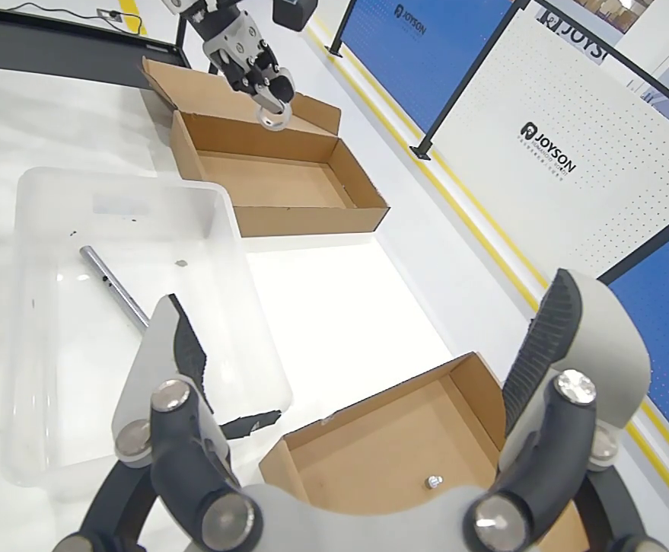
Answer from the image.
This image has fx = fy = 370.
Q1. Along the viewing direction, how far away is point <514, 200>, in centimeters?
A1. Approx. 194.2 centimeters.

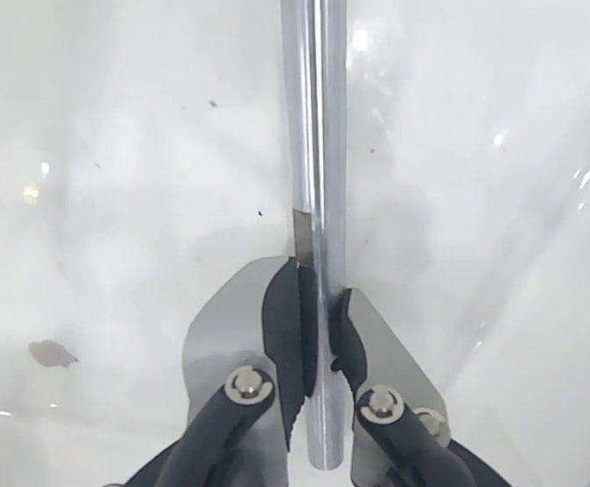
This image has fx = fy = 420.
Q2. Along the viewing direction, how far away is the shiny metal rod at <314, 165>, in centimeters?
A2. Approx. 11.7 centimeters.

